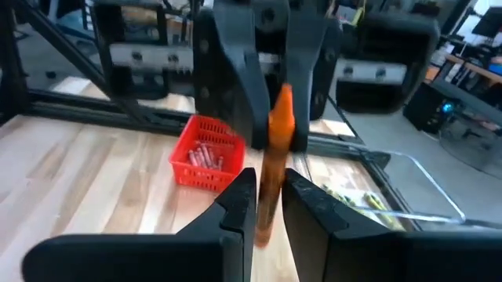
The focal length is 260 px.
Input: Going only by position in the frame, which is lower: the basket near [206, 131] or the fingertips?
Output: the fingertips
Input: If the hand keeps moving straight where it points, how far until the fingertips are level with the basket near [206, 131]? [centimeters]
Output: 39.1 cm
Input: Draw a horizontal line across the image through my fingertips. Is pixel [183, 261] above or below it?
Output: below
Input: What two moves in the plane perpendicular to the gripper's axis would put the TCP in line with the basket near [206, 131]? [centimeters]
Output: left 9.6 cm / down 11.0 cm
